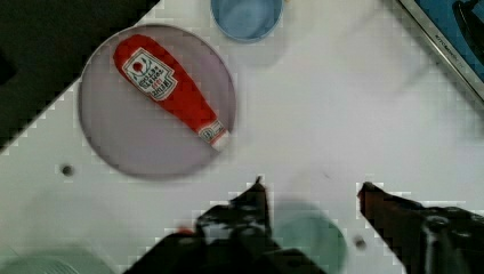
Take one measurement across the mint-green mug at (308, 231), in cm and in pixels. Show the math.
True size ~ 14.0 cm
Edge pixels: (274, 210), (346, 254)
Size in the image = sqrt((346 - 274)**2 + (254 - 210)**2) = 84 px
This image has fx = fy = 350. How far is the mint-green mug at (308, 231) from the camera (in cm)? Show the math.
Depth = focal length * true size / size in the image = 350 * 14.0 / 84 = 58.3 cm
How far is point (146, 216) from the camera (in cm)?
58.6
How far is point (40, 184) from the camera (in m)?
0.587
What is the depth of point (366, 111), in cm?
59.1
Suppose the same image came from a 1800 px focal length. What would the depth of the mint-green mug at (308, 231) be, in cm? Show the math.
Depth = focal length * true size / size in the image = 1800 * 14.0 / 84 = 300.0 cm
